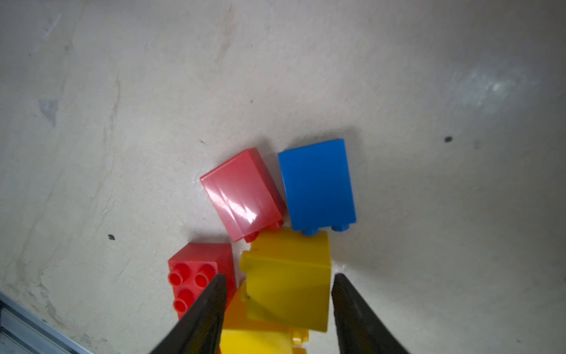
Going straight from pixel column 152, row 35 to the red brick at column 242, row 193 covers 0.103 meters.
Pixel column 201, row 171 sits 0.127 meters from the camera.
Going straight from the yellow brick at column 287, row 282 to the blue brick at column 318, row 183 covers 0.046 meters.
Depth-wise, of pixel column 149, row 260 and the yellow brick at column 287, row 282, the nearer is the yellow brick at column 287, row 282.
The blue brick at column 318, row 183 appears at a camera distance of 0.100 meters.
